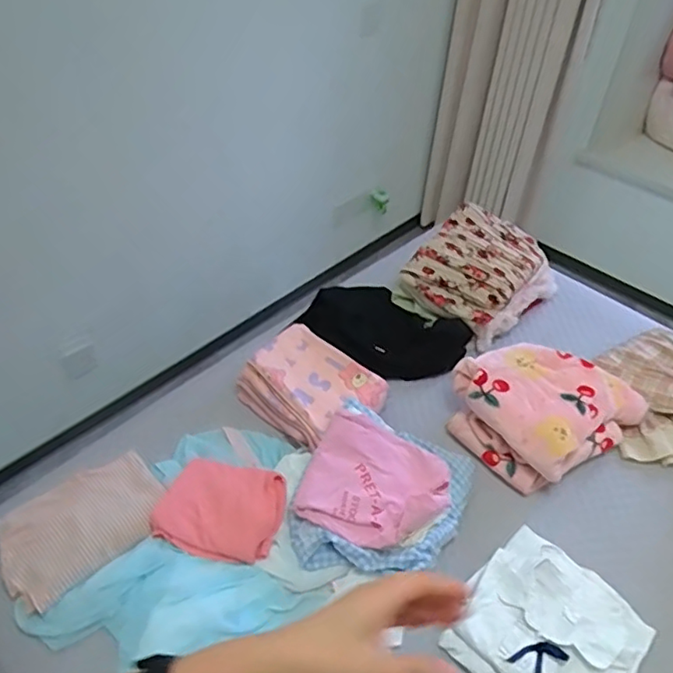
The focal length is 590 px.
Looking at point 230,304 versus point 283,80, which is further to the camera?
point 230,304

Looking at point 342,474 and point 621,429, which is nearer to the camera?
point 342,474

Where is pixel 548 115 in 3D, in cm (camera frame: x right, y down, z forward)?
(71.9, -74.8, 199.7)

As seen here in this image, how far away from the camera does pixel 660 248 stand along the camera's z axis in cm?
220.9

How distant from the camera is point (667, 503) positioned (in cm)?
108.8

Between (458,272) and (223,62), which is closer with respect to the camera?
(223,62)

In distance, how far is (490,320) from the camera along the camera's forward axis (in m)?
1.297

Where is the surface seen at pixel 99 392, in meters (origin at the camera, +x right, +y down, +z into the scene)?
(-0.645, 0.154, 1.603)

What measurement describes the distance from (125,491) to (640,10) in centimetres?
202.2

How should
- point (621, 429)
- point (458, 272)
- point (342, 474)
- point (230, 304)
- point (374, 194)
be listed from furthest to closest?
point (374, 194) → point (230, 304) → point (458, 272) → point (621, 429) → point (342, 474)

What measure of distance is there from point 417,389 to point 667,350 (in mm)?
552

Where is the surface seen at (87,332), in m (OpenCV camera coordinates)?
(-0.600, -0.010, 1.423)

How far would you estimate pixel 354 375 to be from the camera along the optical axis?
115.3 cm

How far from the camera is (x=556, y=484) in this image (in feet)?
3.551

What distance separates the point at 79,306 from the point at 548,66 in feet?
5.280

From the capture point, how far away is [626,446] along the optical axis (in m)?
1.131

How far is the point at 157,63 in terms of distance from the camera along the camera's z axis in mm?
837

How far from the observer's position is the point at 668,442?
3.725 feet

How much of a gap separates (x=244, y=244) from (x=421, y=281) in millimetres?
565

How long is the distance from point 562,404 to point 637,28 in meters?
1.477

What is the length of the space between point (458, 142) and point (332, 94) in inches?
33.05

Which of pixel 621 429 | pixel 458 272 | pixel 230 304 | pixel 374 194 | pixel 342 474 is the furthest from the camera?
pixel 374 194

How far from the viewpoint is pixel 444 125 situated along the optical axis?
2.237 meters
